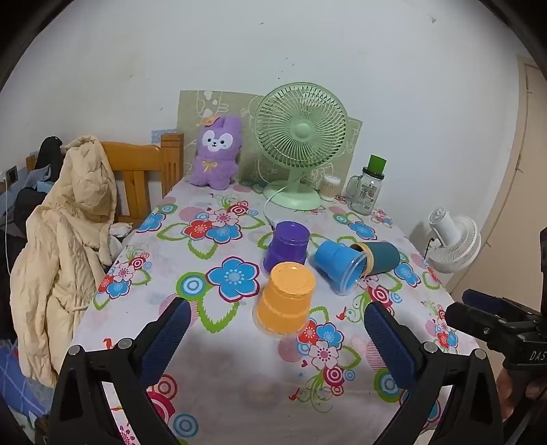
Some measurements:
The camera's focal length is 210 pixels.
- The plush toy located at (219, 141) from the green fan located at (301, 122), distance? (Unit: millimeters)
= 252
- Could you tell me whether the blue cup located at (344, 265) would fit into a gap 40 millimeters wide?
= no
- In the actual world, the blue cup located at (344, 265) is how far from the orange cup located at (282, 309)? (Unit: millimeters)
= 132
